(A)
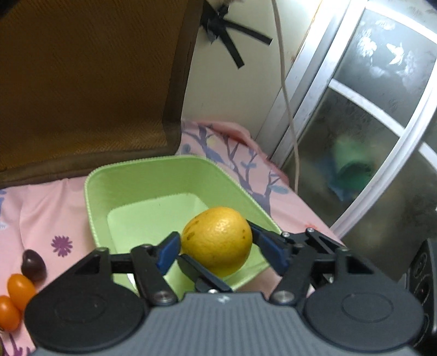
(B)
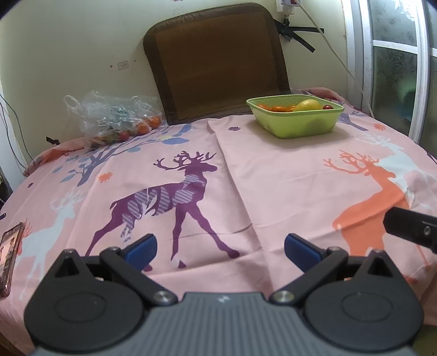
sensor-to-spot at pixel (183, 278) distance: 164mm
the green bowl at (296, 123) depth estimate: 322mm
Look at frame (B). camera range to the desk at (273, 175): 262mm
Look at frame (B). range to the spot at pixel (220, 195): 242mm
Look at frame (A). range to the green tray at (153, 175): 240mm
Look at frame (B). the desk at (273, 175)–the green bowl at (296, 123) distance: 127mm
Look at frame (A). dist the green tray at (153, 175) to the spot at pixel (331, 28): 525mm
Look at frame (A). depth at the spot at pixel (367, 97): 343mm
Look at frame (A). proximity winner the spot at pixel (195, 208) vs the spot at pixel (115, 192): the spot at pixel (115, 192)
